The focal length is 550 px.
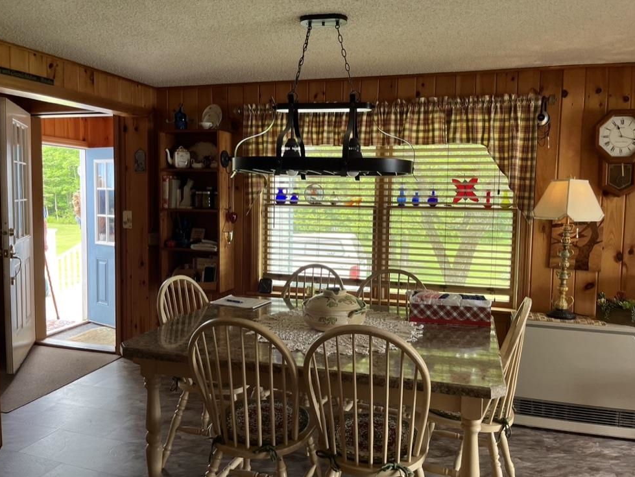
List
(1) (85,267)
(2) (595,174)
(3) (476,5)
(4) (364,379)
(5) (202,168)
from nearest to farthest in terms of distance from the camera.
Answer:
(4) (364,379)
(3) (476,5)
(2) (595,174)
(5) (202,168)
(1) (85,267)

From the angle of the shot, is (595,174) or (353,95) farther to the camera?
(595,174)

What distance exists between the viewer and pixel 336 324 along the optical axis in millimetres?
2639

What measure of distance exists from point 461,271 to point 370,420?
7.42ft

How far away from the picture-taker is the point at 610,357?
336cm

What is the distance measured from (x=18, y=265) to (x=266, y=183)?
214 centimetres

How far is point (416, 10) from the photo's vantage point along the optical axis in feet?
8.70

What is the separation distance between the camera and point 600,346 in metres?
3.37

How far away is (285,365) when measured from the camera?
2119 millimetres

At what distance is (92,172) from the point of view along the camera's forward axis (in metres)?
6.04

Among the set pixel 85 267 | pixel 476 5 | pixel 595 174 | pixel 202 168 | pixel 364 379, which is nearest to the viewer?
pixel 364 379

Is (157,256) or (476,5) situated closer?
(476,5)

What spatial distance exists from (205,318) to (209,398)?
79cm

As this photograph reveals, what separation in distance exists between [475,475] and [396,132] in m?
2.54

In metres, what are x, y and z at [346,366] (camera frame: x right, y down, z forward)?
(0.11, 0.50, 2.14)

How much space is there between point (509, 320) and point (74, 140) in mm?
4827

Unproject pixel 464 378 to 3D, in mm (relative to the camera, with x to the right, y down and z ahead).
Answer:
(543, 519, 2034)

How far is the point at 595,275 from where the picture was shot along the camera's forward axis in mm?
3715

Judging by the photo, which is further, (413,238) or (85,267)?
(85,267)

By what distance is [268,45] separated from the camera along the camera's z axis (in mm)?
3317

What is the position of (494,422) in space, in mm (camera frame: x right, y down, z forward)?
(792, 821, 2455)

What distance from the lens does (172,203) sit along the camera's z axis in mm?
4463

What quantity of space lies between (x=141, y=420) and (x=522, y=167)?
3.03 m
